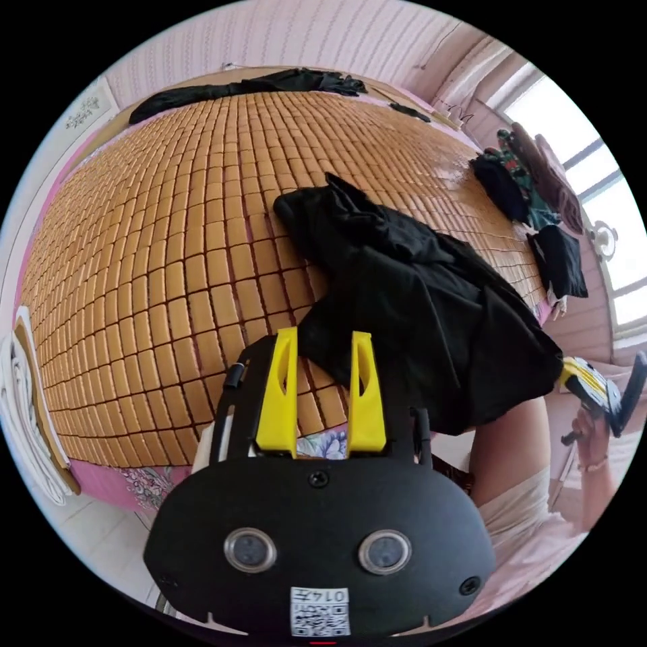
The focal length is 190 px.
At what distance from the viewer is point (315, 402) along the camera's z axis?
20.1 cm

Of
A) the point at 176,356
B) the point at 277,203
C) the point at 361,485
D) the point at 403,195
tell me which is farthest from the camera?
the point at 403,195

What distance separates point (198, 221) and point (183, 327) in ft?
0.48

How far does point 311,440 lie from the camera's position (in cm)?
19.3

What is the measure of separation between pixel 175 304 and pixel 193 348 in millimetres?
57

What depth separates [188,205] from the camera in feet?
0.65

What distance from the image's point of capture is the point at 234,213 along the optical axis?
0.696ft

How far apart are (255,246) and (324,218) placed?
92 millimetres

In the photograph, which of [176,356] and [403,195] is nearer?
[176,356]

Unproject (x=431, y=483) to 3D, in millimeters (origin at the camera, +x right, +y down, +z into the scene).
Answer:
(34, 49, 43)

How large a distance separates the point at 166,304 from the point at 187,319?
0.121 ft

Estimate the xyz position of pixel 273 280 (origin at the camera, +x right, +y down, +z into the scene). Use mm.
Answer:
(-61, -57, 211)

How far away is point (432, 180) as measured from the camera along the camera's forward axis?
34.5 centimetres

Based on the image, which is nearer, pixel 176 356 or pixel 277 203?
pixel 176 356

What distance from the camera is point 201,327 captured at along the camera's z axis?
0.18 m

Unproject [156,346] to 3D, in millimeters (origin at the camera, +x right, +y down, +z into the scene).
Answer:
(-196, 18, 166)

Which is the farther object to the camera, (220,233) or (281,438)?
(220,233)

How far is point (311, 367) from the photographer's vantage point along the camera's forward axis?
207mm

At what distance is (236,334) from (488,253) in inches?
21.69

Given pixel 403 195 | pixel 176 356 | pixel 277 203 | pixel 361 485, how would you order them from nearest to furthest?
pixel 361 485 < pixel 176 356 < pixel 277 203 < pixel 403 195

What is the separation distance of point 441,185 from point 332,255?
440 mm

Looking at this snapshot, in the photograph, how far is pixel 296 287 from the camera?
217 mm

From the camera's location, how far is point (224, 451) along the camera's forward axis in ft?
0.18
